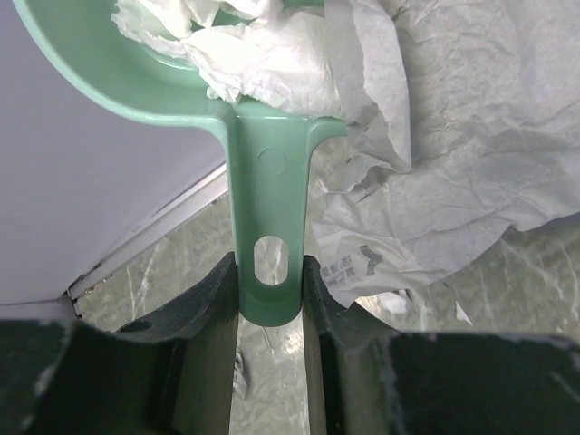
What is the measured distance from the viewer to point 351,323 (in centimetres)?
7.9

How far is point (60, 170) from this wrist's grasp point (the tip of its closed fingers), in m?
0.332

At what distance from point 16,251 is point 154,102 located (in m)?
0.471

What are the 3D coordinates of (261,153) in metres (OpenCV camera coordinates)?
(-0.009, -0.021, 0.113)

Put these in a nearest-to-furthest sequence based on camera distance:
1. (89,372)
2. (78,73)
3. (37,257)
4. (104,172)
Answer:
1. (89,372)
2. (78,73)
3. (104,172)
4. (37,257)

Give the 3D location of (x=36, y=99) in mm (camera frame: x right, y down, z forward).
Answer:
(-208, -100, 290)

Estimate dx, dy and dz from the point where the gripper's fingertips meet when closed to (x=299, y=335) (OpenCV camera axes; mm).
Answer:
(20, 129, 300)

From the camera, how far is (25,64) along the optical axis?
0.263 meters

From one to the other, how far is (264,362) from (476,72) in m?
0.430

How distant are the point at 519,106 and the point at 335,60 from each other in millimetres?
58

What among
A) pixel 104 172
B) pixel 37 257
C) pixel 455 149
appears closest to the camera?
pixel 455 149

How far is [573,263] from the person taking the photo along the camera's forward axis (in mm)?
364

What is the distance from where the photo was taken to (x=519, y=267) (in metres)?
0.379

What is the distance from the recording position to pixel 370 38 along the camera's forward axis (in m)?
0.099

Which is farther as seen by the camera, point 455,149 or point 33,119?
point 33,119

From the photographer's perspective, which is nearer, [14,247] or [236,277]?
[236,277]

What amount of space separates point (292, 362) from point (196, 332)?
409 millimetres

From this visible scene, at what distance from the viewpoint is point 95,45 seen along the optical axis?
0.104 m

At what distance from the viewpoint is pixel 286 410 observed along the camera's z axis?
17.30 inches

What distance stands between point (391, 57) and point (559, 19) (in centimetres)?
4.4

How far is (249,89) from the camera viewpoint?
0.339ft

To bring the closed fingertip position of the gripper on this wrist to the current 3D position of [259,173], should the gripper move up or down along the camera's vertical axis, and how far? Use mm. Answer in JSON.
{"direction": "up", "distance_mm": 33}

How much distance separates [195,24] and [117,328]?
55.4 centimetres

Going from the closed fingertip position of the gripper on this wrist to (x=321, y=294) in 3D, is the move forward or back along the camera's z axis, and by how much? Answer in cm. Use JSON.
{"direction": "back", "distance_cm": 5.0}

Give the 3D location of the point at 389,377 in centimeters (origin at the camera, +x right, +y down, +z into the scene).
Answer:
(1.0, 1.6, 3.5)

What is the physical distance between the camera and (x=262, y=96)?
104 millimetres

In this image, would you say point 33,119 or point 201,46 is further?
point 33,119
